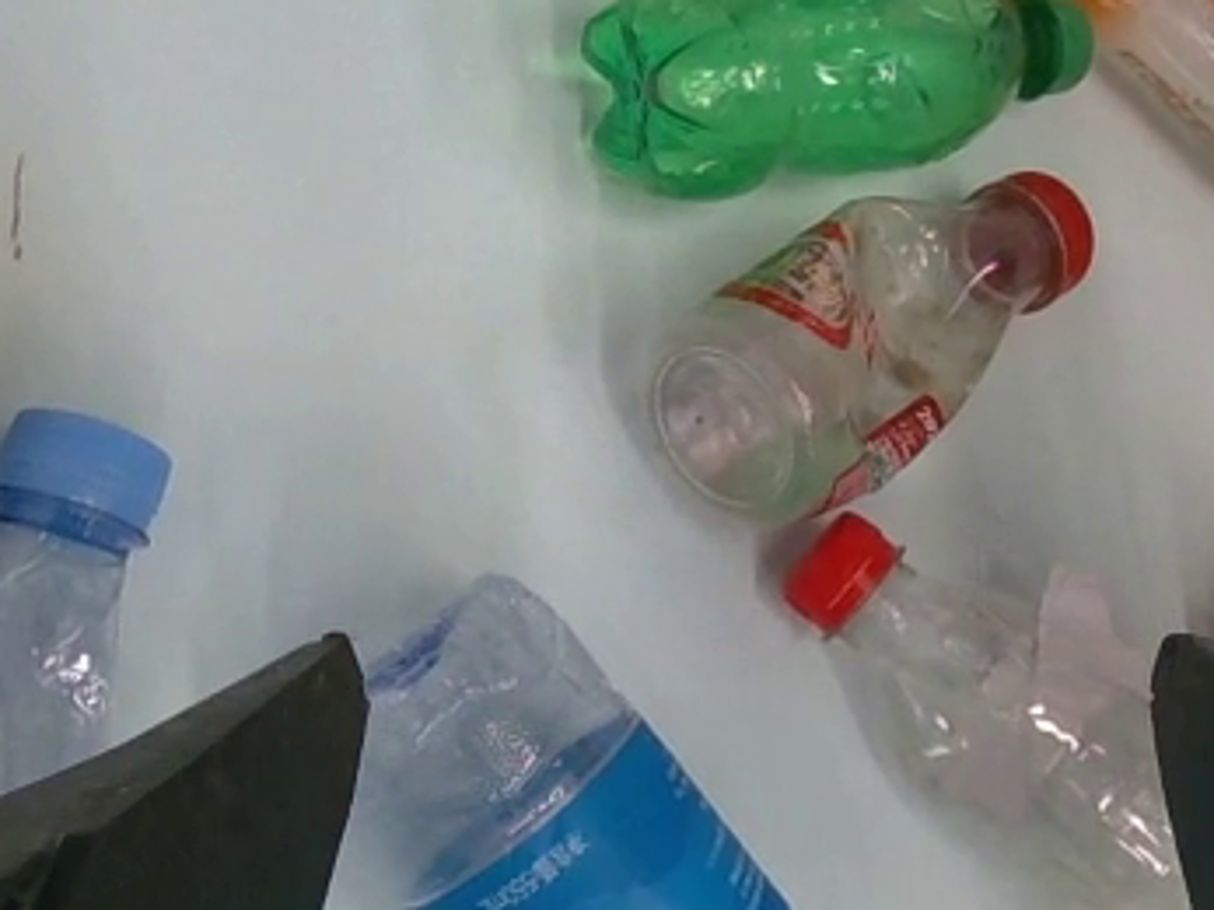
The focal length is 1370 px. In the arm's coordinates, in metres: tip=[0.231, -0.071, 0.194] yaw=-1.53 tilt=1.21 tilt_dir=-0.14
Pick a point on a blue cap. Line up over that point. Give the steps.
Blue cap: at (61, 453)
Spot straight below the gripper: (464, 776)
Error right in the image ≈ -0.080 m
Error up in the image ≈ 0.062 m
Image right, in the arm's axes = (cos(yaw), sin(yaw)) = (cos(-1.53), sin(-1.53)) = (0.041, -0.999)
Image up, in the arm's axes = (-sin(yaw), cos(yaw)) = (0.999, 0.041)
Move = error right · image right + error up · image up = -0.080 · (0.041, -0.999) + 0.062 · (0.999, 0.041) = (0.059, 0.082) m
Goal = tip + move = (0.231, -0.071) + (0.059, 0.082) = (0.290, 0.011) m
Distance to move = √(0.059² + 0.082²) = 0.101 m
Lined up already (within 0.02 m)? 0.101 ≥ 0.02, so no
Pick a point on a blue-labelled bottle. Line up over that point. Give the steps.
Blue-labelled bottle: at (603, 908)
Spot straight below the gripper: (464, 776)
Error right in the image ≈ 0.028 m
Error up in the image ≈ -0.025 m
Image right, in the arm's axes = (cos(yaw), sin(yaw)) = (cos(-1.53), sin(-1.53)) = (0.041, -0.999)
Image up, in the arm's axes = (-sin(yaw), cos(yaw)) = (0.999, 0.041)
Move = error right · image right + error up · image up = 0.028 · (0.041, -0.999) + (-0.025) · (0.999, 0.041) = (-0.024, -0.029) m
Goal = tip + move = (0.231, -0.071) + (-0.024, -0.029) = (0.207, -0.100) m
Distance to move = √((-0.024)² + (-0.029)²) = 0.038 m
Lined up already (within 0.02 m)? 0.038 ≥ 0.02, so no
